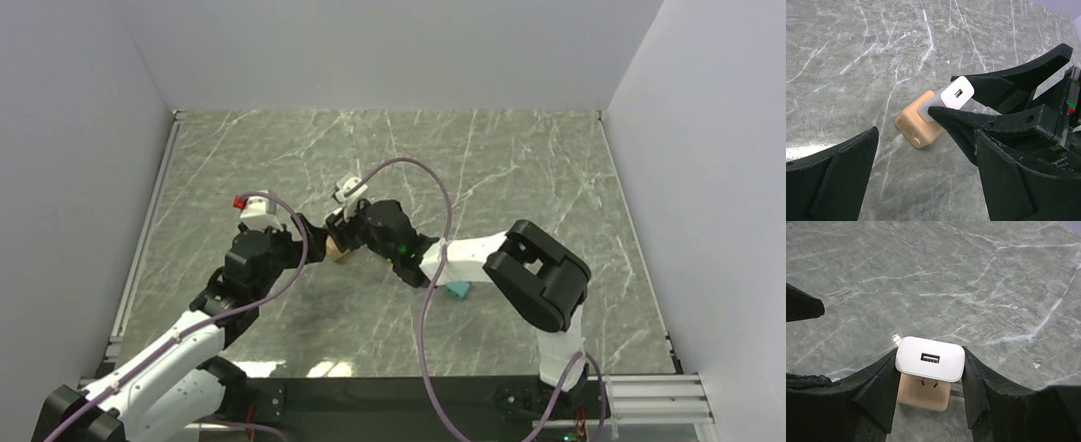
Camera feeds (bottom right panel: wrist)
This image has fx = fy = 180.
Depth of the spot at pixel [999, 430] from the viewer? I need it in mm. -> 64 mm, roughly.
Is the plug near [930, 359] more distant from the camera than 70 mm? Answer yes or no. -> yes
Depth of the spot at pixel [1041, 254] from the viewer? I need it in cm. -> 29.8 cm from the camera.
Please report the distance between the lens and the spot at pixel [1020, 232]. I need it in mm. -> Depth: 318 mm.
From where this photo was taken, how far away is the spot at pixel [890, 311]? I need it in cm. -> Its depth is about 25.2 cm.
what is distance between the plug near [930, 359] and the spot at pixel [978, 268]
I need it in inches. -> That's roughly 8.3 in.
